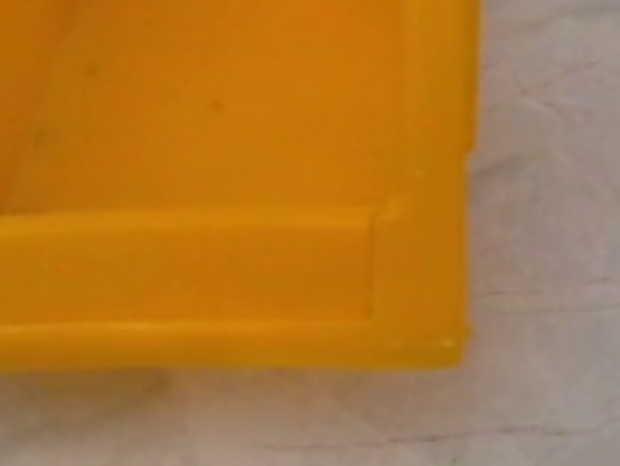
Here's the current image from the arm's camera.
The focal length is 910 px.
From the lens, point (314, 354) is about 15.7 cm away.
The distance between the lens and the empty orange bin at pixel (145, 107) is 23.9 cm.
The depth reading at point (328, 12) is 25.3 cm.
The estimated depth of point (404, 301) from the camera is 15.2 cm.
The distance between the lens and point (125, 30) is 26.0 cm.
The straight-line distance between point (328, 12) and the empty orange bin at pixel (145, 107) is 5.8 cm.
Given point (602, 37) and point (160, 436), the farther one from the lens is point (602, 37).
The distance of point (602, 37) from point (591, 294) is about 8.2 cm.
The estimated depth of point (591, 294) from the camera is 18.9 cm.
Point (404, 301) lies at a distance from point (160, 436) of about 6.3 cm.
